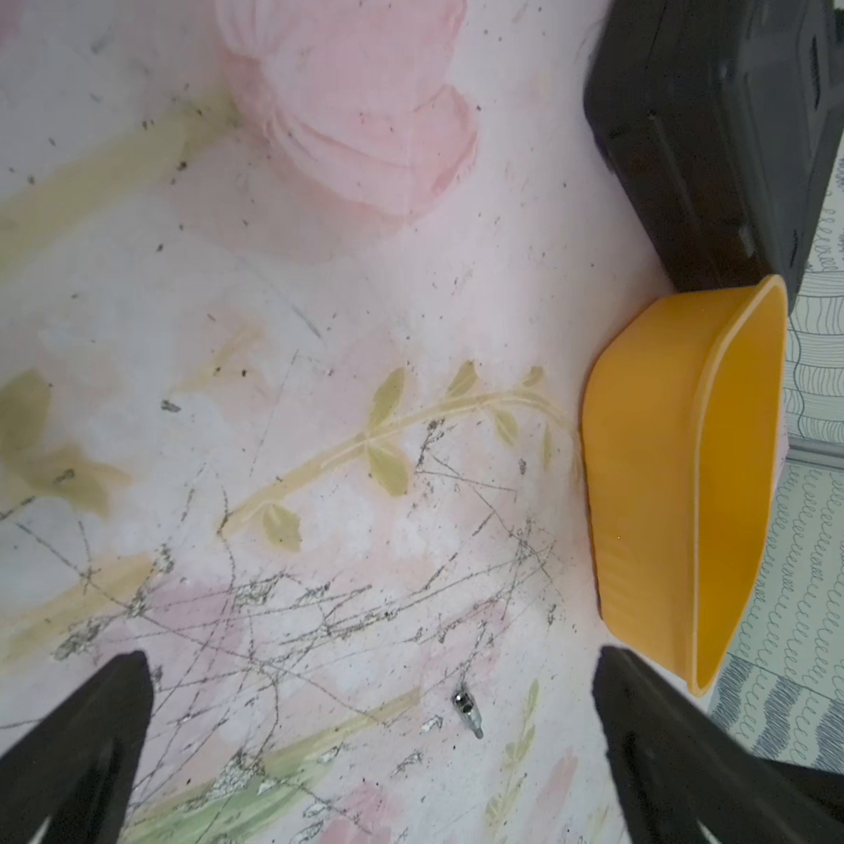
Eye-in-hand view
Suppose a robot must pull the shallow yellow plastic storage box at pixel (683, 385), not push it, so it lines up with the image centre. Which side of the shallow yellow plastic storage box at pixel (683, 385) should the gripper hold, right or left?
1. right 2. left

2.

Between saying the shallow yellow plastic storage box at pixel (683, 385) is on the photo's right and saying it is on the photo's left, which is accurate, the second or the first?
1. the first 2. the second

1.

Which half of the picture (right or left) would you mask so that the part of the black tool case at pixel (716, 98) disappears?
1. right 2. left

1.

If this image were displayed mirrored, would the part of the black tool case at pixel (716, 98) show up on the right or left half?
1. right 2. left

2.

